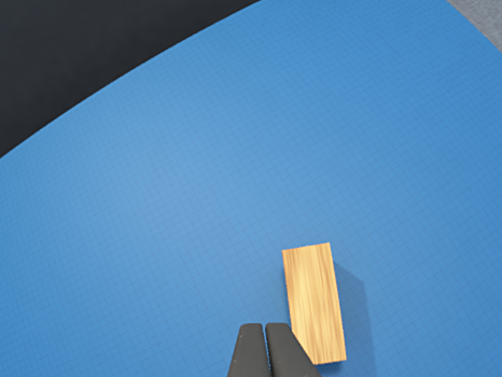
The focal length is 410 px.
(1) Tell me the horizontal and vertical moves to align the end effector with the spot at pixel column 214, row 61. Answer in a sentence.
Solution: The in-plane displacement between the gripper axis and the spot at pixel column 214, row 61 amounts to 1.1 cm left and 5.0 cm up.
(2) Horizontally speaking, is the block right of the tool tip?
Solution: Yes.
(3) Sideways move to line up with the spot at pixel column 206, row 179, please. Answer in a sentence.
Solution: To line the gripper up with the spot at pixel column 206, row 179, it needs to move 2.0 cm left.
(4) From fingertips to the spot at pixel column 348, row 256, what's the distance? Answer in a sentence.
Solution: From the fingertips, the distance to the spot at pixel column 348, row 256 comes to 28.3 cm.
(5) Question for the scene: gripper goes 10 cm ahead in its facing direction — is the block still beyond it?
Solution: Yes.
